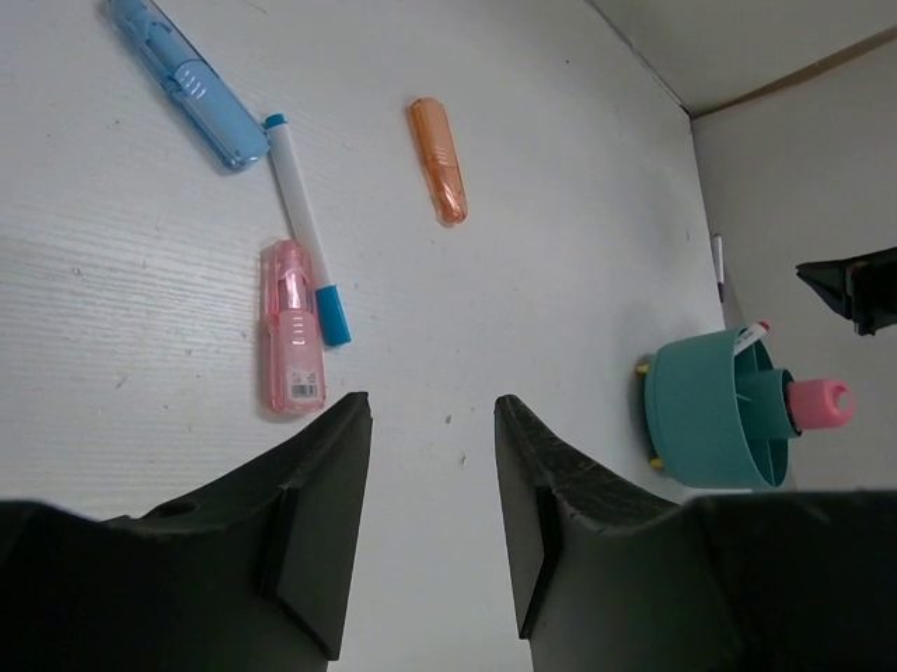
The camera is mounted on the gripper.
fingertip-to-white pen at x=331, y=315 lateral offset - 5.5 cm to the left
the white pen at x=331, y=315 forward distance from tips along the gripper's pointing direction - 10.6 cm
